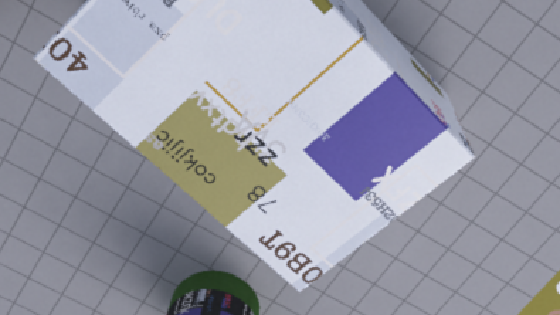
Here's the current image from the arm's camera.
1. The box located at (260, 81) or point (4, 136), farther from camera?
Point (4, 136).
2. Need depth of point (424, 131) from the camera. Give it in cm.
24.2 centimeters.
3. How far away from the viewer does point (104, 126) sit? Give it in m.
0.319 meters.
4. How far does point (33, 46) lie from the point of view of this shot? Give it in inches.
11.9 inches.
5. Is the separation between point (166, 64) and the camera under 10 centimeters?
No.
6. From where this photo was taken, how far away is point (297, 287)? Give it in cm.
27.4 centimeters.
